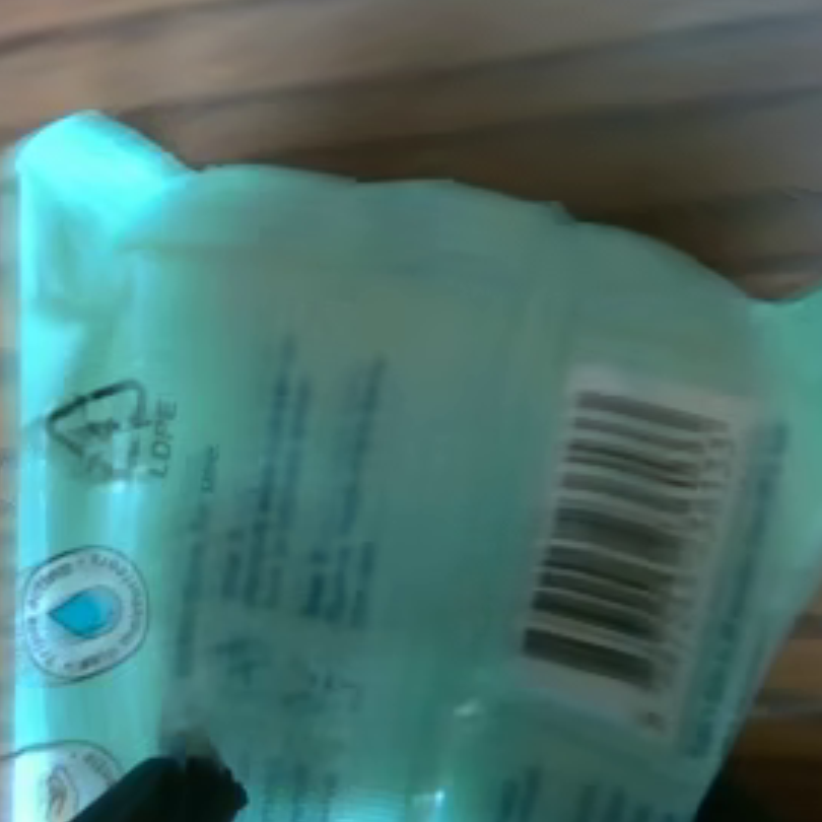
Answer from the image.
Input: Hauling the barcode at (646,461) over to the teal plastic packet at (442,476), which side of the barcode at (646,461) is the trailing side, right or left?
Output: right
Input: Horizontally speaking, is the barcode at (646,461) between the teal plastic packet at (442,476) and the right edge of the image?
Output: yes
